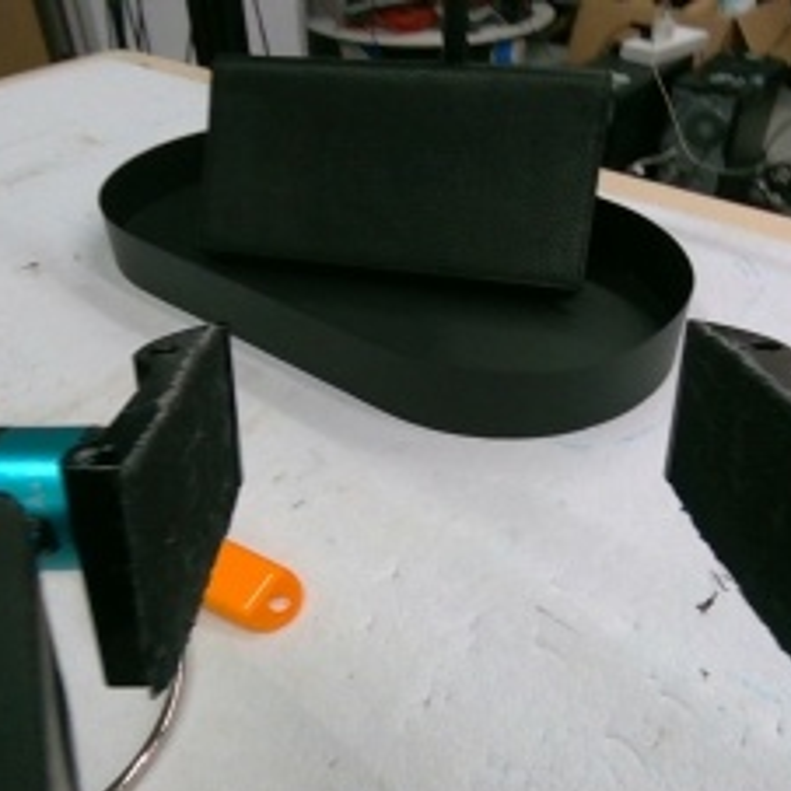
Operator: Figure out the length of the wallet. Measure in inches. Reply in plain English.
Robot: Around 7.1 in, longest side.
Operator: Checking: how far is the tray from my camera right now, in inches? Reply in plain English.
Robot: 12.3 in or so.
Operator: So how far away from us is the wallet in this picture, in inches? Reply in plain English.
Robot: Roughly 13.4 in from the viewpoint.
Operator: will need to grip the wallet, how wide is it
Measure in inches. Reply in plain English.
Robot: Looks like 3.6 in.
